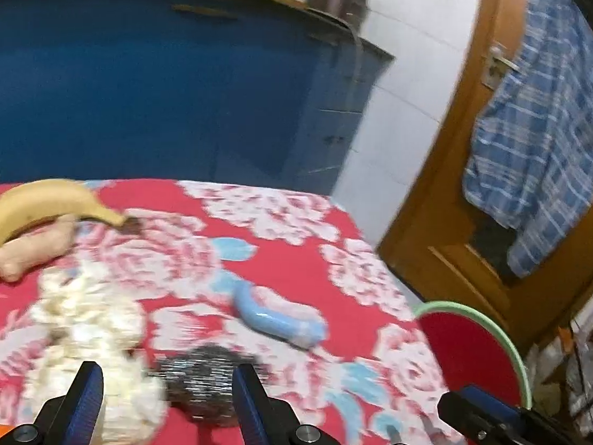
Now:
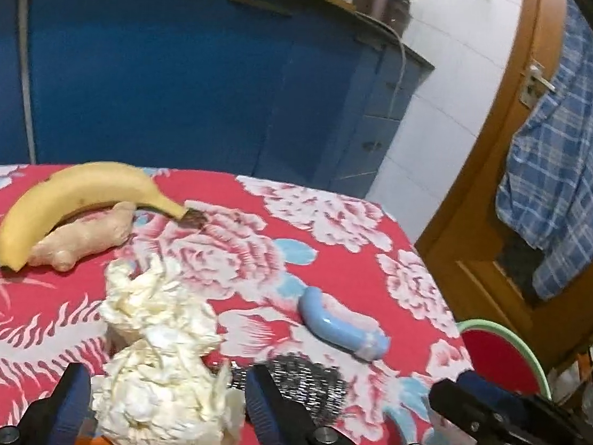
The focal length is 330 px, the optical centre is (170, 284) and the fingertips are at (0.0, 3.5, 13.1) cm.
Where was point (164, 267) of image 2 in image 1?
[92, 272]
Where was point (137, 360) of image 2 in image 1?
[63, 354]
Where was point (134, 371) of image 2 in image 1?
[59, 363]
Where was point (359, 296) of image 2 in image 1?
[299, 287]
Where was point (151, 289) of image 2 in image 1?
[80, 292]
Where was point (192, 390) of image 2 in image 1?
[112, 379]
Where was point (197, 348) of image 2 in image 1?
[118, 341]
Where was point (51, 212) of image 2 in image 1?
[1, 229]
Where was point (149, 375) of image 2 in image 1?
[73, 366]
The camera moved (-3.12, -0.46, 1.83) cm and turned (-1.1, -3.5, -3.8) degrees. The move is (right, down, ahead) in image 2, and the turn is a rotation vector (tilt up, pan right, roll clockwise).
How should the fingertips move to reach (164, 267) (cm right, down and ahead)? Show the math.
Match in image 1: (92, 272)
Lens distortion: small
Corrected for the turn = (92, 272) rotated by (1.1, 3.5, 3.8) degrees = (114, 261)
Shift in x = 114 - 164 = -50 px
Pixels from centre = 114 - 170 = -56 px
Depth = (focal length · move right - pixels from centre · move ahead) / shift = (330 · (-3.12) - (-56) · 1.83) / (-50) = (-1029.6 - (-102.48)) / (-50) = -927.12 / (-50) = 18.5 cm
Right of the camera = (x - centre x) · depth / focal length = (164 - 170) · 18.5 / 330 = -0.3 cm
Down from the camera = (y - centre y) · depth / focal length = (267 - 284) · 18.5 / 330 = -1.0 cm
From the fingertips = (right, down, depth) - fingertips = (-0.3, -1.0, 18.5) - (0.0, 3.5, 13.1) = (-0.3, -4.5, 5.4) cm
If I closed now, would that point be between the fingertips? no
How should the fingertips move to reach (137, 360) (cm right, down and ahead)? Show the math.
Match in image 1: (63, 354)
Lens distortion: too large to triangulate
Depth by eye ≈ 13.8 cm
Right of the camera = (x - centre x) · depth / focal length = (137 - 170) · 13.8 / 330 = -1.4 cm
Down from the camera = (y - centre y) · depth / focal length = (360 - 284) · 13.8 / 330 = 3.2 cm
From the fingertips = (right, down, depth) - fingertips = (-1.4, 3.2, 13.8) - (0.0, 3.5, 13.1) = (-1.4, -0.3, 0.7) cm
If I closed now, would that point be between the fingertips? maybe
